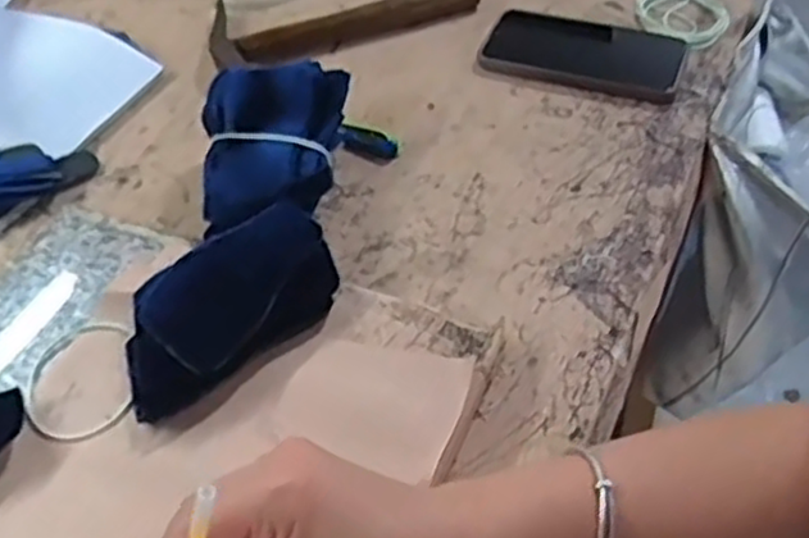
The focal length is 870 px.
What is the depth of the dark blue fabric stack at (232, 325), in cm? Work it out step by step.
Edge pixels: (129, 371), (326, 242)
Physical span ≈ 13.1 cm
Span in the image = √((326 - 129)² + (371 - 242)²) = 235 px
Depth = focal length · physical span / span in the image = 870 · 13.1 / 235 = 48.5 cm
